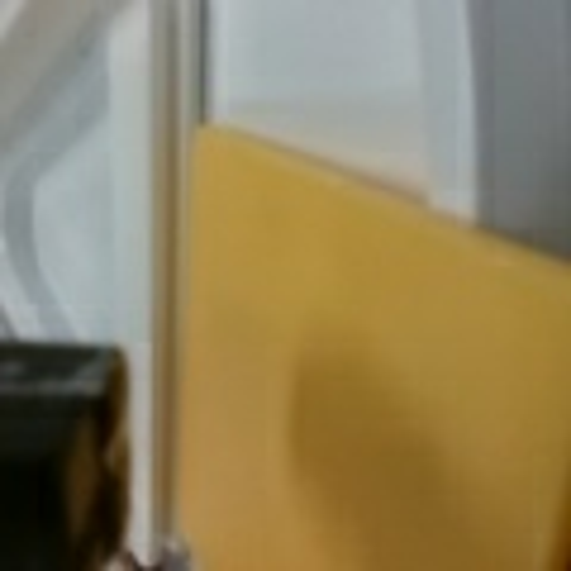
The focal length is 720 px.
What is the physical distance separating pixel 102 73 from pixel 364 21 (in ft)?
0.17

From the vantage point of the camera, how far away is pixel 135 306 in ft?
0.33

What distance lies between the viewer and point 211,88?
0.09m

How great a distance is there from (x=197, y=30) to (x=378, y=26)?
0.03 metres

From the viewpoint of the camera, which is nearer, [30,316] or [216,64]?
[216,64]

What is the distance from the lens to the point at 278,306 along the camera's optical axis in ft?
0.25

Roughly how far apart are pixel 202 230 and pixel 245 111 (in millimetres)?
16

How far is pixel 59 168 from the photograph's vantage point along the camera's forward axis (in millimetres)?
130

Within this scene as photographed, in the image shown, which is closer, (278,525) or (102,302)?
(278,525)

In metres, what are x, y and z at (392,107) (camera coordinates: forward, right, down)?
(0.069, 0.008, -0.019)

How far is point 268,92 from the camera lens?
3.24 inches

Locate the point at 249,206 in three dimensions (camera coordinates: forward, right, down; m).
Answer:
(0.080, -0.007, -0.011)

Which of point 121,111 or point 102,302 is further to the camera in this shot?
point 102,302

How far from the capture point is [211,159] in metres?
0.09

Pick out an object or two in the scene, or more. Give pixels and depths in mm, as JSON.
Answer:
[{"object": "cheese", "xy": [359, 383], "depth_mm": 65}]

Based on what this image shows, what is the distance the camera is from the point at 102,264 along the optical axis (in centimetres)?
12.5

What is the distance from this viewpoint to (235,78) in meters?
0.09
